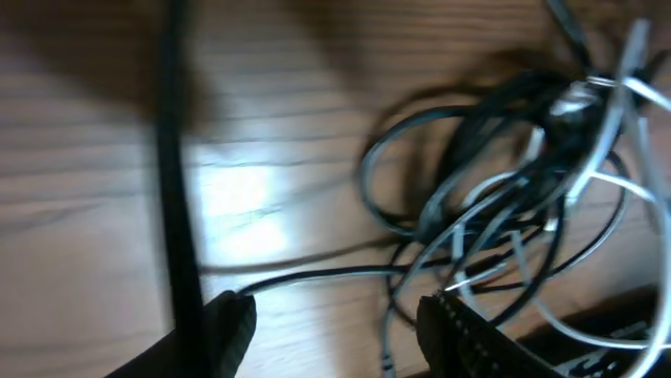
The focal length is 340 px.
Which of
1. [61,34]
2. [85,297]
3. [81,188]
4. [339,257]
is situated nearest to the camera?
[61,34]

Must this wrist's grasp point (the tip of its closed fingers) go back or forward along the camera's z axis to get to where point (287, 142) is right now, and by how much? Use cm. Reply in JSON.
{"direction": "forward", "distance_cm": 3.7}

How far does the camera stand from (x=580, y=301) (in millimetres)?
305

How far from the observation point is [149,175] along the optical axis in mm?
121

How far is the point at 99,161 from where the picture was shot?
11.3 centimetres

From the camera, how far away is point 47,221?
0.117 meters

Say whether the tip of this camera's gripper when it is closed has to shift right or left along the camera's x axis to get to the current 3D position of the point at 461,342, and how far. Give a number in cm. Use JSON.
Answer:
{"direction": "right", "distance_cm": 2.8}

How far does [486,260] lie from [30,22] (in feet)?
0.684

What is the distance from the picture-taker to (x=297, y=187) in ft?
0.472

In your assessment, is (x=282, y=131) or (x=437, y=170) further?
(x=437, y=170)

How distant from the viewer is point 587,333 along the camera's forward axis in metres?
0.308

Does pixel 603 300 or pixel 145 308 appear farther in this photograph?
pixel 603 300

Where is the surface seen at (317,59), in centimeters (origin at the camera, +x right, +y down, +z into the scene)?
(-0.7, -4.6, 11.9)

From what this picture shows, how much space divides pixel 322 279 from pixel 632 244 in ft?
0.899

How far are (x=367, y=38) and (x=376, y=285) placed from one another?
0.132 meters

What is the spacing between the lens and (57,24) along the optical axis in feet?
0.301

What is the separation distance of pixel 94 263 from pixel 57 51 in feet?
0.255

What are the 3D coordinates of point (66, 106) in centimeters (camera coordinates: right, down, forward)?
(-8.2, -2.5, 10.2)

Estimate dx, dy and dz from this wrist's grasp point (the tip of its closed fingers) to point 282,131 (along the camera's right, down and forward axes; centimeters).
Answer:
(-2.0, -5.6, 3.4)

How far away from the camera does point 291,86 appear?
0.121 m

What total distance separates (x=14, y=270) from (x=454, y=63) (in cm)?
18.4

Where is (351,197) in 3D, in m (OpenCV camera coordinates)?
(0.006, 0.004, 0.156)

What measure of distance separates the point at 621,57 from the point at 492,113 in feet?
0.271

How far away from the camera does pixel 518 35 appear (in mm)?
141

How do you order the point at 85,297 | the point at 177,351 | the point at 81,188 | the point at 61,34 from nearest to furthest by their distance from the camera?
1. the point at 177,351
2. the point at 61,34
3. the point at 81,188
4. the point at 85,297

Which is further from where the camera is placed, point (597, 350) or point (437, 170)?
point (597, 350)

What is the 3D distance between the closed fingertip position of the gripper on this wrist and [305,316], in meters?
0.102
